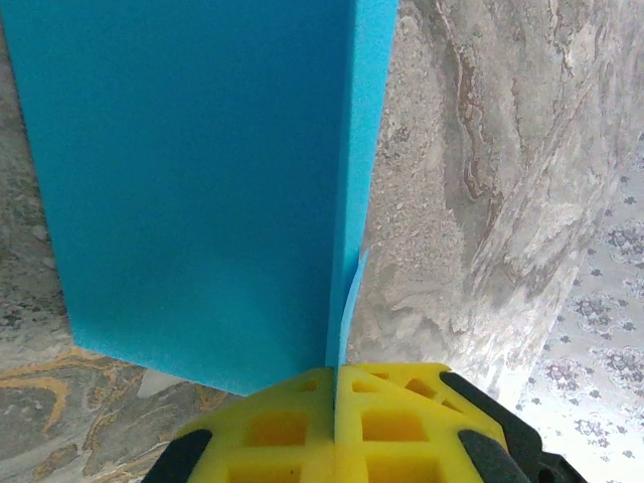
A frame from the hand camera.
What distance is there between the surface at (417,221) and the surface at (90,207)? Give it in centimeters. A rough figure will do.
Around 13 cm

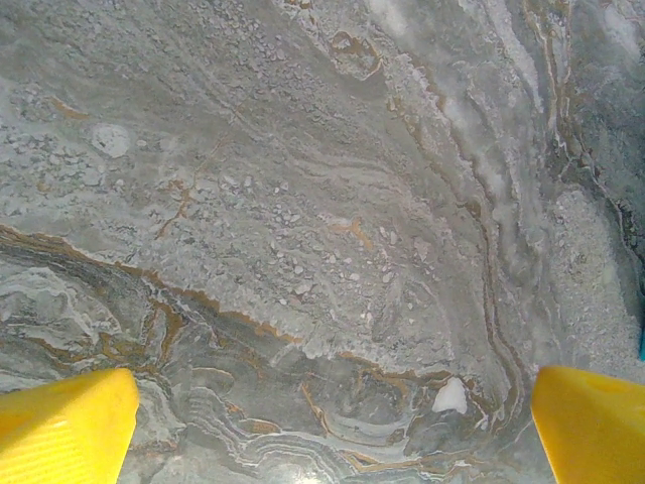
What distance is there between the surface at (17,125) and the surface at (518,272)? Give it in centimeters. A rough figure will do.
Around 21 cm

